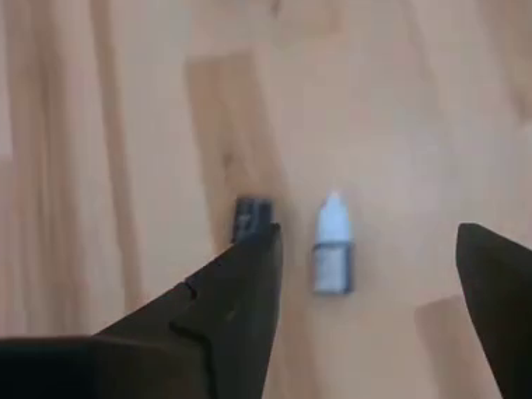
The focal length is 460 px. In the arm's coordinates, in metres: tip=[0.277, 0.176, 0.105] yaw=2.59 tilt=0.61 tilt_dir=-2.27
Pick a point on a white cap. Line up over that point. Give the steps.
White cap: pixel (333, 221)
Where the gripper would land: (327, 257)
Error right in the image ≈ 0.004 m
Error up in the image ≈ 0.017 m
Image right, in the arm's axes = (cos(yaw), sin(yaw)) = (cos(2.59), sin(2.59)) = (-0.852, 0.524)
Image up, in the arm's axes = (-sin(yaw), cos(yaw)) = (-0.524, -0.852)
Move = error right × image right + error up × image up = 0.004 × (-0.852, 0.524) + 0.017 × (-0.524, -0.852) = (-0.012, -0.012) m
Goal = tip + move = (0.277, 0.176) + (-0.012, -0.012) = (0.265, 0.164) m
Length of the move = √((-0.012)² + (-0.012)²) = 0.017 m
Lined up to begin with (within 0.02 m)? 0.017 < 0.02, so yes
